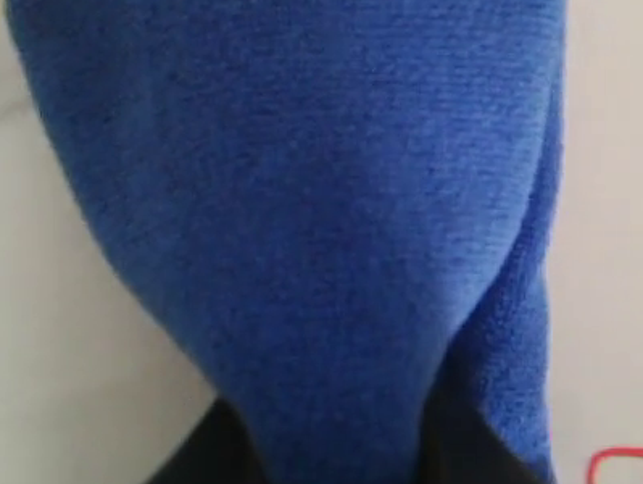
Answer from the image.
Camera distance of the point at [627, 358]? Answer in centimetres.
Roughly 14.8 cm.

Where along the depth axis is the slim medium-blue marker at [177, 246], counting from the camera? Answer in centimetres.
I can't spot any slim medium-blue marker.

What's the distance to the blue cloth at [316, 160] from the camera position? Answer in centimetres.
It's roughly 8.3 cm from the lens.

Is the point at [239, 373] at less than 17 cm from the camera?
yep

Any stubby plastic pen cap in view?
nope

